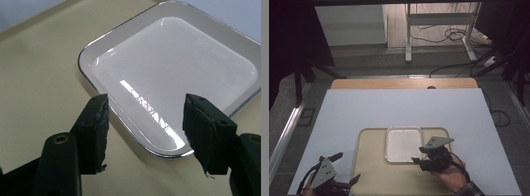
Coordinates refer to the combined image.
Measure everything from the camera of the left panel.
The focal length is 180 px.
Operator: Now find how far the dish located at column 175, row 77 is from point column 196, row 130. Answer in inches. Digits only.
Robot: 4.2
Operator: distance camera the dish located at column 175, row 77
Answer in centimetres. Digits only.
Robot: 18.7
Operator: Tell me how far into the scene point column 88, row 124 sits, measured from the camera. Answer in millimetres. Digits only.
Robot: 71
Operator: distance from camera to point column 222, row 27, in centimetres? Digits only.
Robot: 19.5
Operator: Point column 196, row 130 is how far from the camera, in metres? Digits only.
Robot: 0.087
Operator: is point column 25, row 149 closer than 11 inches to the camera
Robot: yes
